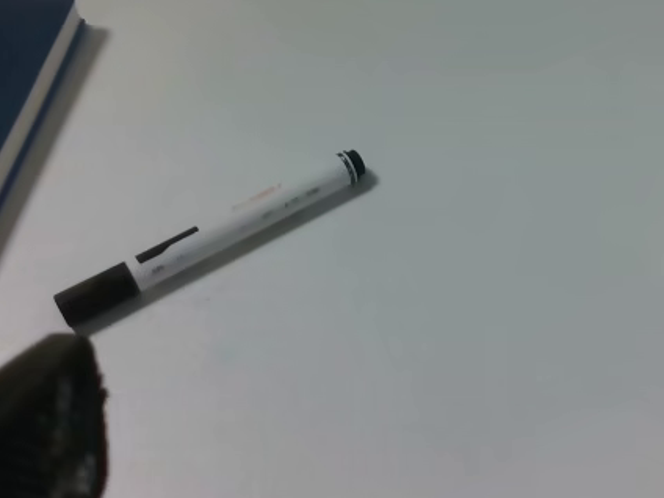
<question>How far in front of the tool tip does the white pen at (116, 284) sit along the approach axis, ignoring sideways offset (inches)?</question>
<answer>9.8 inches.</answer>
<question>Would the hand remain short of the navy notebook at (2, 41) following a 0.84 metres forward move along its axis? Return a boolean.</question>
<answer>false</answer>
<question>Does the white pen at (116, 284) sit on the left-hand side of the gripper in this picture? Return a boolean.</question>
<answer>true</answer>
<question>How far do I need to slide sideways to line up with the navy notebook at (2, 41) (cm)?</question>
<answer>Just about 21.8 centimetres left.</answer>
